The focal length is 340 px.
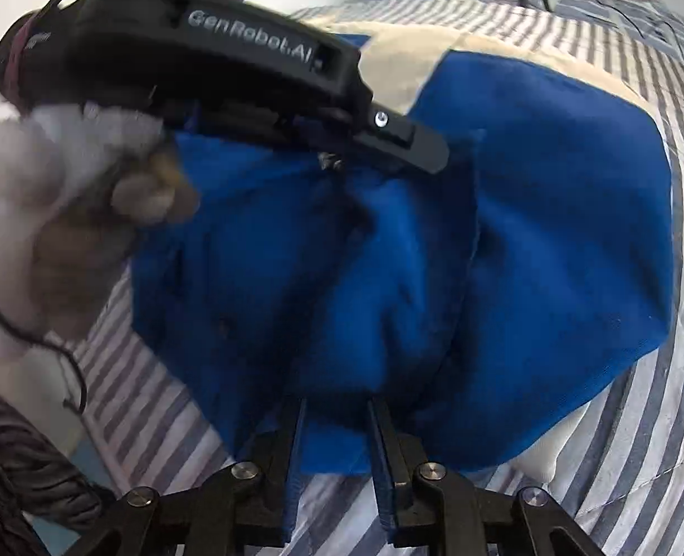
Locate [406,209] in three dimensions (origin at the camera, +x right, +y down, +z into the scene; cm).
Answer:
(2.5, -2.7, 13.1)

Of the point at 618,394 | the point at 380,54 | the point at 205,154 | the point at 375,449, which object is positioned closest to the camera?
the point at 375,449

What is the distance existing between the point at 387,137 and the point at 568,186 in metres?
0.076

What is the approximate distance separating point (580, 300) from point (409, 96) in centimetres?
14.1

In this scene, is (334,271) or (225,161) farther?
(225,161)

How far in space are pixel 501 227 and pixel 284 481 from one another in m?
0.112

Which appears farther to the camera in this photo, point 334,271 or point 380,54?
point 380,54

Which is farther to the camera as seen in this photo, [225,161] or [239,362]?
[225,161]

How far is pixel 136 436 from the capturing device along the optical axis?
175 mm

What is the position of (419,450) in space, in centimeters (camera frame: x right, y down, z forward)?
(2.1, 4.6, 8.2)

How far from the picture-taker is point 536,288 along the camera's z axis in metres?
0.108

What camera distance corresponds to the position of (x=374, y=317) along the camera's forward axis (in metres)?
0.117

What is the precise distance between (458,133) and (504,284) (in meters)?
0.079

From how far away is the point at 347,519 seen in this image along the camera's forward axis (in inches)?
5.06

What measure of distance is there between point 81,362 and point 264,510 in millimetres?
274

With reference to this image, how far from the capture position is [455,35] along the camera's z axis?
0.191 metres

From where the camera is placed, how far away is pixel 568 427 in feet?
0.351

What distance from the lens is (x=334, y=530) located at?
5.01 inches

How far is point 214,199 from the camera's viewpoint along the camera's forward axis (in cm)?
16.5

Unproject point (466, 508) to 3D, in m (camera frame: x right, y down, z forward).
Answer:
(0.027, 0.048, 0.057)

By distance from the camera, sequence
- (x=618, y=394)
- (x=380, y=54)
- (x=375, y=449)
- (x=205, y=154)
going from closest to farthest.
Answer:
(x=375, y=449)
(x=618, y=394)
(x=205, y=154)
(x=380, y=54)

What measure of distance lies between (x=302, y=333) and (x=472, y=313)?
0.061 meters

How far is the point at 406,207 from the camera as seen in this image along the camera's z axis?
0.431 feet
